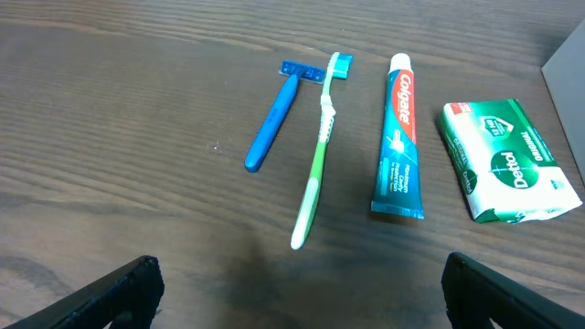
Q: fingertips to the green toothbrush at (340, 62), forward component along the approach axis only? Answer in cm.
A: 20.9
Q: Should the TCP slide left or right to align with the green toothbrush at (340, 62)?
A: right
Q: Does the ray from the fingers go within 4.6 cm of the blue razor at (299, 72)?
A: yes
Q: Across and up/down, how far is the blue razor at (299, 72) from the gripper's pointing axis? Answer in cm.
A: right by 0.5, up by 3.0
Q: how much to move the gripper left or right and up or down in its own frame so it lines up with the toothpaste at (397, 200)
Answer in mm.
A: right by 68, down by 35
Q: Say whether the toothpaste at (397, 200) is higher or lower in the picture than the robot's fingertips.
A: higher
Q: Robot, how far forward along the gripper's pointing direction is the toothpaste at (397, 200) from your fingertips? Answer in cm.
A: 9.5
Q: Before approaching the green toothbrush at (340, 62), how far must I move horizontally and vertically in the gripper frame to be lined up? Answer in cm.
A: right by 4.2, up by 3.8
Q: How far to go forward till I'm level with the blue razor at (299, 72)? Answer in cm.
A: 20.3
